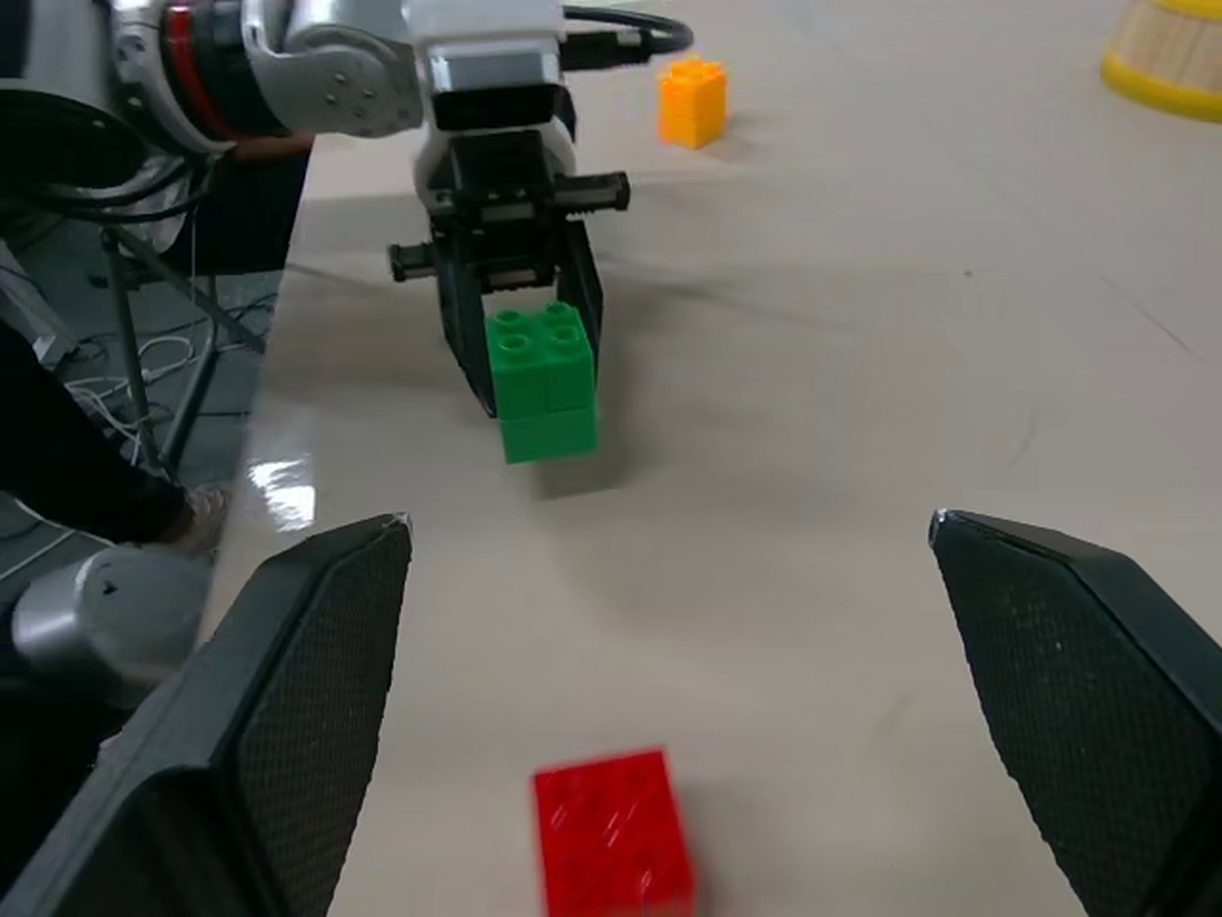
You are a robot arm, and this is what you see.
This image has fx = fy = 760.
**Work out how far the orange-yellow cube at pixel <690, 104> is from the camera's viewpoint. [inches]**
The camera is separated from the orange-yellow cube at pixel <690, 104> by 18 in.

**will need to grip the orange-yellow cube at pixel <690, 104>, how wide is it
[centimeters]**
Measured across, the orange-yellow cube at pixel <690, 104> comes to 4 cm.

